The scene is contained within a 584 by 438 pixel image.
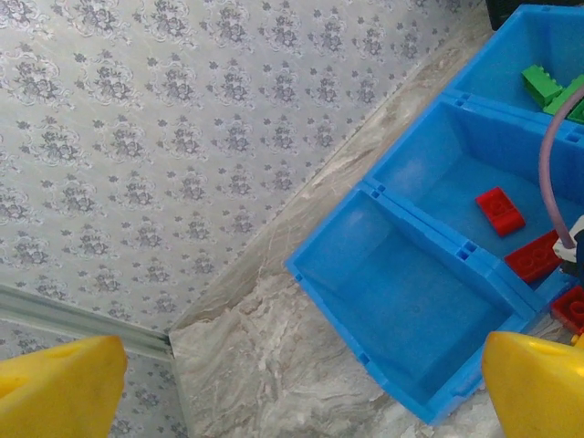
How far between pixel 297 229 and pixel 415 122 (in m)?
0.289

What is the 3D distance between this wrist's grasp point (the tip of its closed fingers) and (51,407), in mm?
54

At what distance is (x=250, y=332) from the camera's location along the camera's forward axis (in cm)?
60.8

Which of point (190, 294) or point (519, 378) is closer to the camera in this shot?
point (519, 378)

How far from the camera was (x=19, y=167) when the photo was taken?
491mm

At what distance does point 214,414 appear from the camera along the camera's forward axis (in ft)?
1.868

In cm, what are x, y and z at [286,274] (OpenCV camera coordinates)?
(-1.8, 9.5, 62.6)

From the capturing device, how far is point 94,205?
56.3cm

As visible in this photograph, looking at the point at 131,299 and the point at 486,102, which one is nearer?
the point at 486,102

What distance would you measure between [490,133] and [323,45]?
31.4cm

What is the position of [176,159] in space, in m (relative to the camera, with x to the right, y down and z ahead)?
(-0.196, -0.099, 0.584)

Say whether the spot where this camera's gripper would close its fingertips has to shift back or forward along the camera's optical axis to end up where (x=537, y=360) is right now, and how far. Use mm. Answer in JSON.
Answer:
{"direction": "back", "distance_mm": 21}

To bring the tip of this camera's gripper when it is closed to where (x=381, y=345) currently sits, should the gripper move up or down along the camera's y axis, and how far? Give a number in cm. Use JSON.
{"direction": "down", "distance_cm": 12.5}

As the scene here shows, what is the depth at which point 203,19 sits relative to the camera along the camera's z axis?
49.9 cm

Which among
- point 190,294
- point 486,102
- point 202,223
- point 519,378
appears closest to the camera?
point 519,378

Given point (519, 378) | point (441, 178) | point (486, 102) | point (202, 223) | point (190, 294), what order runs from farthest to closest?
point (190, 294), point (202, 223), point (441, 178), point (486, 102), point (519, 378)

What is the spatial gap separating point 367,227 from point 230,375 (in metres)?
0.333

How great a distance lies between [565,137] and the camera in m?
0.344

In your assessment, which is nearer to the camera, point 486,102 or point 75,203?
point 486,102

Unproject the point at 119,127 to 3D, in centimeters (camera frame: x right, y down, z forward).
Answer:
(-25.9, -13.5, 52.2)

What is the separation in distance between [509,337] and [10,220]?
64.2cm

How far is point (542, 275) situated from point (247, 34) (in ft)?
1.655

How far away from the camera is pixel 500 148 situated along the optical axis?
0.439 meters

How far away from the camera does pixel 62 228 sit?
0.559 m

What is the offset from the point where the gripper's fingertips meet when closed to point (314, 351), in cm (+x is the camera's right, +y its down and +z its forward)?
(2.5, 15.8, 42.9)

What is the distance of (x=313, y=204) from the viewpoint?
0.669m

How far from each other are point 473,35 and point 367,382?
61.6cm
